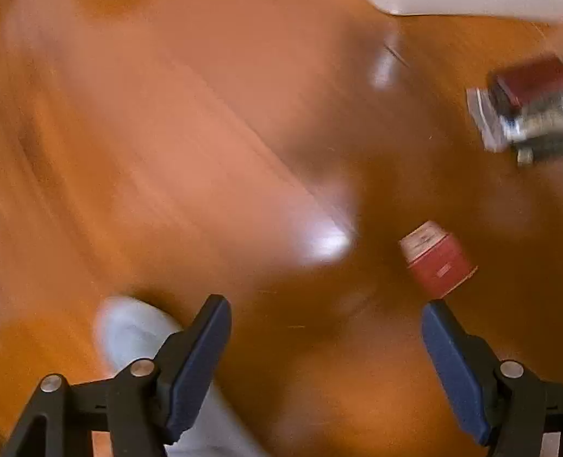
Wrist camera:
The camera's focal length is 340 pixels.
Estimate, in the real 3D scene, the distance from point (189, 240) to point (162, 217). about 3.7cm
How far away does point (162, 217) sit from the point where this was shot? about 31.6cm
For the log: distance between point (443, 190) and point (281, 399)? about 26.0cm
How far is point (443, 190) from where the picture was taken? about 24.5cm
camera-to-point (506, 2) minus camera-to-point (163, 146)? about -12.3cm
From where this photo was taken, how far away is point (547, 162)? about 21.5cm
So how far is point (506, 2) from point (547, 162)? about 14.4cm
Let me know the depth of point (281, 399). about 32.0cm
